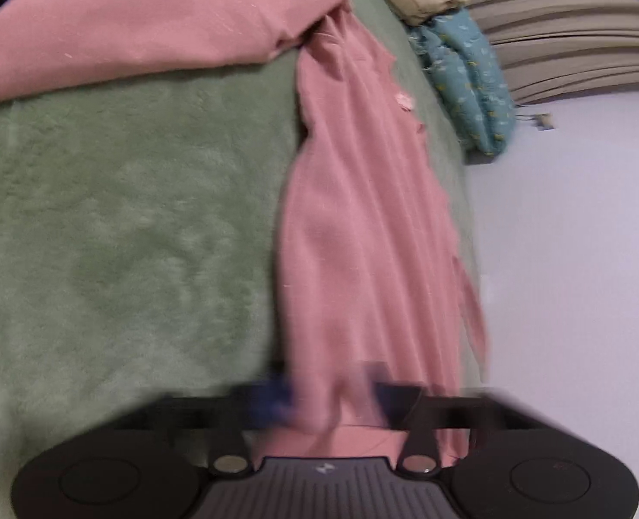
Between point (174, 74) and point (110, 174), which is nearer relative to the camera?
point (110, 174)

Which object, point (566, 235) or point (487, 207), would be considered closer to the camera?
point (566, 235)

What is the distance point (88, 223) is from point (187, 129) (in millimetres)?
65

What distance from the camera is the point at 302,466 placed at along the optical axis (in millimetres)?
56

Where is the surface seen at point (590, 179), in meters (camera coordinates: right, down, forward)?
(1.092, -0.365, 0.940)

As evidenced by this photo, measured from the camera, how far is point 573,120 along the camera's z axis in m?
1.162

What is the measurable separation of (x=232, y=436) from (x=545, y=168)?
152.1 centimetres

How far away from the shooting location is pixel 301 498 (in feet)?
0.155

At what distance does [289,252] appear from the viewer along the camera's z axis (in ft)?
0.533

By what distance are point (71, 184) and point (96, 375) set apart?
2.38 inches

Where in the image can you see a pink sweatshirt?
(362, 238)

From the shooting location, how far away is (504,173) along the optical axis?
1237 mm

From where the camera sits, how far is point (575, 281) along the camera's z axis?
2.586ft

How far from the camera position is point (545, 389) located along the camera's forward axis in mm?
670

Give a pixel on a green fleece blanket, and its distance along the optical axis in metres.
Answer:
(134, 238), 0.098 metres

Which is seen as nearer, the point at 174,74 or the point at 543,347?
the point at 174,74

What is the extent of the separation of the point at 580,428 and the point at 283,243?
907 mm

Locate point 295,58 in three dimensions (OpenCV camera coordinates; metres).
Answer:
(-0.020, -0.163, 0.224)

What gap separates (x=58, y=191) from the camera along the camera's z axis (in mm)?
75
